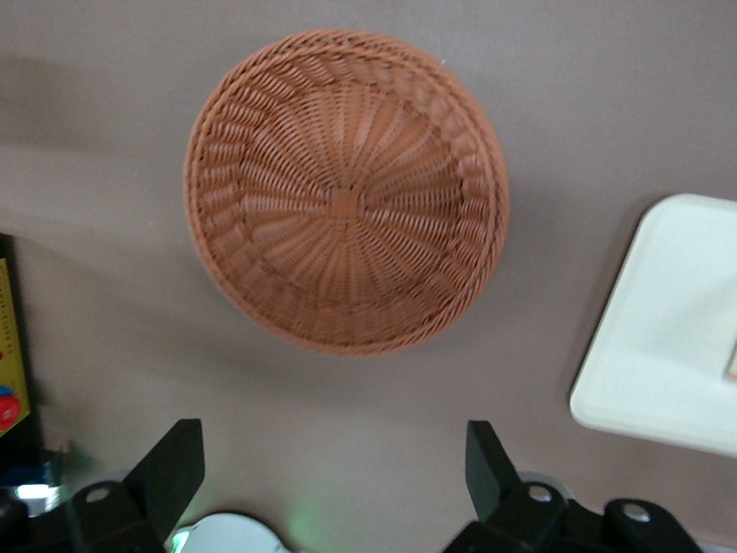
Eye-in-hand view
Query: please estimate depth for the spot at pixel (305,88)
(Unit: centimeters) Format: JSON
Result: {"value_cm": 39.6}
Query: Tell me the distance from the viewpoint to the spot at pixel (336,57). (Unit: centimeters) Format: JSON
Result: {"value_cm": 35.6}
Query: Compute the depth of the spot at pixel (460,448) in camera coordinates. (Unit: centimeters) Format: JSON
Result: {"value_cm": 55.2}
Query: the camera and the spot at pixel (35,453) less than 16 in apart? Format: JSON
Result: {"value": false}
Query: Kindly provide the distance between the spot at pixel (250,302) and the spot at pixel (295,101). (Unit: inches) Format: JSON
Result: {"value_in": 7.8}
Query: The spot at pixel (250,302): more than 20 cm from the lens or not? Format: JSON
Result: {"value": true}
